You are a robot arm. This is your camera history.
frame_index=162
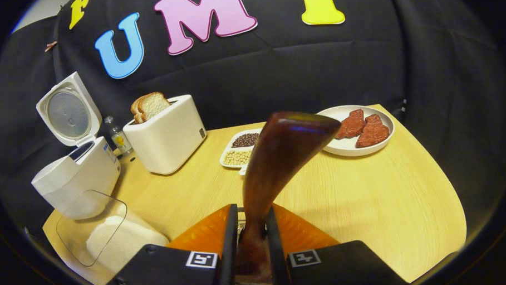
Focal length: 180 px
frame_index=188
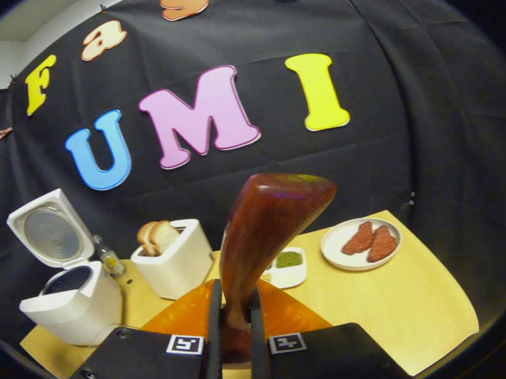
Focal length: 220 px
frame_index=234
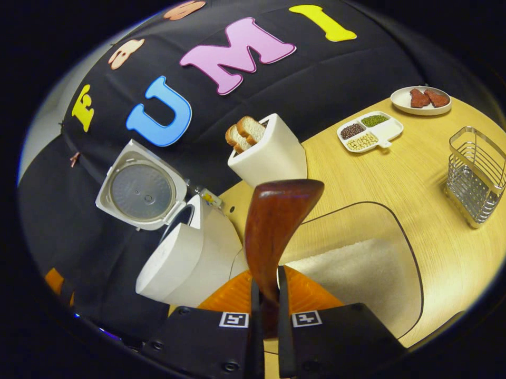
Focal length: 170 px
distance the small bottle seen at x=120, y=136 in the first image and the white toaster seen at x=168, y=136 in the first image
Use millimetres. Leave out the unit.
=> 375
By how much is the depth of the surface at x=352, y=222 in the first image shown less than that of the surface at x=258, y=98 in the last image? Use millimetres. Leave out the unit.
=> 318
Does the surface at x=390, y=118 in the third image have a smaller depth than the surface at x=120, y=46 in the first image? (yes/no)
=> Yes.
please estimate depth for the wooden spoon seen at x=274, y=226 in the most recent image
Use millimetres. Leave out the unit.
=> 77
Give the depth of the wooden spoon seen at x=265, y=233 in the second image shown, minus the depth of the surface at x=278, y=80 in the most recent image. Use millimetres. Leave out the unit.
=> -372
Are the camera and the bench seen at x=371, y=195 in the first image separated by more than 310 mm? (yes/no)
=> No.
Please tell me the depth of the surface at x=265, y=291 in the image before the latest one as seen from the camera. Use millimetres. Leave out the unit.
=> 119
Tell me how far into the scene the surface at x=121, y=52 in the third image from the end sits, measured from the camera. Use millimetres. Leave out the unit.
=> 524
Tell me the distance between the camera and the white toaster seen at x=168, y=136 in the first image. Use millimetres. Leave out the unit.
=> 392
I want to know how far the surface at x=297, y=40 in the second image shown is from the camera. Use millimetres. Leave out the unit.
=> 532
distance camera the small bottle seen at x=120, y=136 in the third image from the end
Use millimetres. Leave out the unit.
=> 567
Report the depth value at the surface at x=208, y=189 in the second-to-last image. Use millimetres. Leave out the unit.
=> 685
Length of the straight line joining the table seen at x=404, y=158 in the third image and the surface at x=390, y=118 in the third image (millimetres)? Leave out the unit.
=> 158
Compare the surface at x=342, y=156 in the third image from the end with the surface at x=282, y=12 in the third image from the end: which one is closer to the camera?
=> surface at x=342, y=156 in the third image from the end
